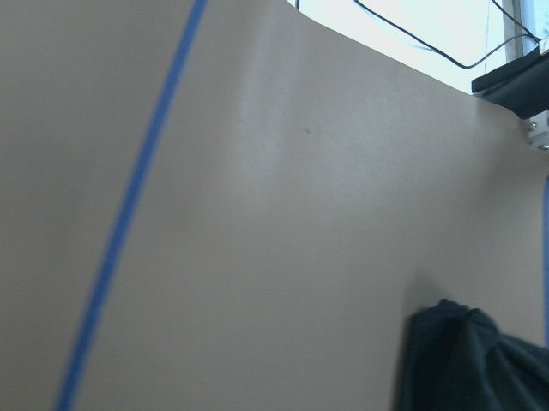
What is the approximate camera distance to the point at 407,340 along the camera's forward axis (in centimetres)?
32.5

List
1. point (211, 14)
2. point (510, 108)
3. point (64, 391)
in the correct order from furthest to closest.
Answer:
point (510, 108) → point (211, 14) → point (64, 391)

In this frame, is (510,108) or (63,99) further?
(510,108)

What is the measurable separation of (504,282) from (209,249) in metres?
0.283

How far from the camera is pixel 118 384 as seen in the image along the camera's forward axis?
0.843 feet

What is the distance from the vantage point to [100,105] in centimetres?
29.8

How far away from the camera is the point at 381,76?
39.5cm

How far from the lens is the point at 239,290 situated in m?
0.298

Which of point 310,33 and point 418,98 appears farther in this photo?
point 418,98

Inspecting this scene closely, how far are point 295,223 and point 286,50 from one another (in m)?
0.162

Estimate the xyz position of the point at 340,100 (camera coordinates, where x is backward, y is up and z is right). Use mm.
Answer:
(-372, 100, 61)

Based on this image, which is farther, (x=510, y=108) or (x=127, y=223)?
(x=510, y=108)

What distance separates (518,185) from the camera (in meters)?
0.419

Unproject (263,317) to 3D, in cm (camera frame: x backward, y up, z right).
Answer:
(-29.8, -8.2, -0.8)

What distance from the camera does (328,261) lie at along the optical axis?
0.326m

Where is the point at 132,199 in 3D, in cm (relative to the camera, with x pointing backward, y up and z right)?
(-28.9, 0.6, -10.3)

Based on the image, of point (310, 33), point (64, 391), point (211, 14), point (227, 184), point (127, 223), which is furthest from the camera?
point (310, 33)

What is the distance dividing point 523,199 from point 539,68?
0.452ft

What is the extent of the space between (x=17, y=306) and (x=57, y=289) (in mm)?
24

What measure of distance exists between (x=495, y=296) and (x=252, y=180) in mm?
252

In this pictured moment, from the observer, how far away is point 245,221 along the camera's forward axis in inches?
12.32

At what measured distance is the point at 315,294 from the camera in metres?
0.316

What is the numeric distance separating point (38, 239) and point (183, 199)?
99 mm
